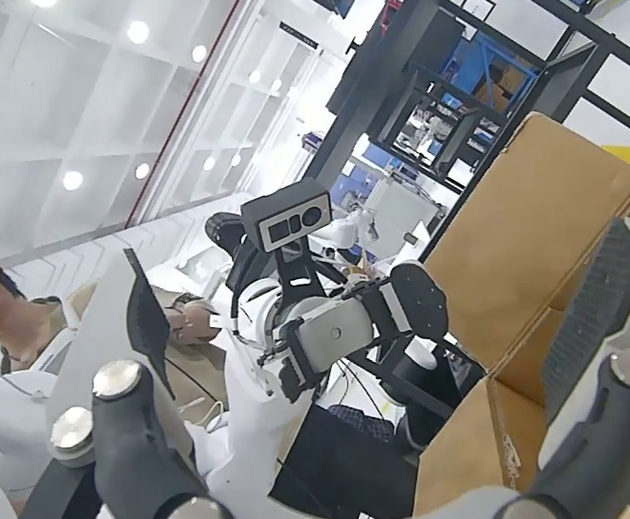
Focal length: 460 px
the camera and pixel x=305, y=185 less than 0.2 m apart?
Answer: no
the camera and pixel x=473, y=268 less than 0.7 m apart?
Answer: yes
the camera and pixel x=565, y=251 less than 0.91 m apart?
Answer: yes
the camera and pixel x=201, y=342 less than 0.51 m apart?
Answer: no
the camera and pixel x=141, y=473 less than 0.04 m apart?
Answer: no
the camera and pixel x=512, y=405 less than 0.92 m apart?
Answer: yes
